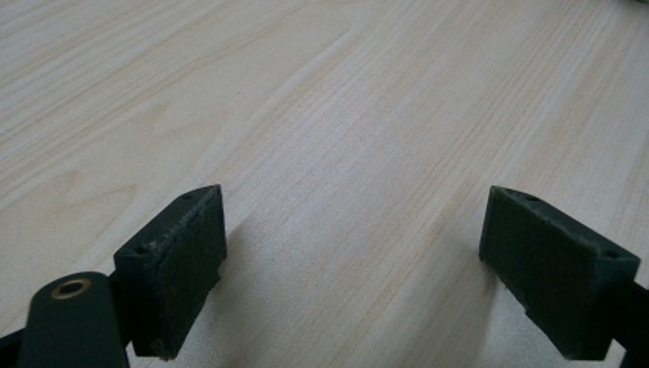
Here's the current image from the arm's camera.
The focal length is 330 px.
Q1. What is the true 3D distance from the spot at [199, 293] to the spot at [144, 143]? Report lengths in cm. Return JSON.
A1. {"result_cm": 7.4}

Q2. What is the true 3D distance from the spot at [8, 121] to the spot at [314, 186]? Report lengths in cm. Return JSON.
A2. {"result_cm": 12.2}

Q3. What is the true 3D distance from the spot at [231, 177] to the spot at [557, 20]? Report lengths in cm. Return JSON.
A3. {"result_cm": 17.2}

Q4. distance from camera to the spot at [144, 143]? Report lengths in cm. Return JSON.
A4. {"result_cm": 12.3}

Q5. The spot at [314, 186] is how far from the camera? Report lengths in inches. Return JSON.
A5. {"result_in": 4.6}

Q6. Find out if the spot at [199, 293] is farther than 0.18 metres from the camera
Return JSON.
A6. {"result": false}

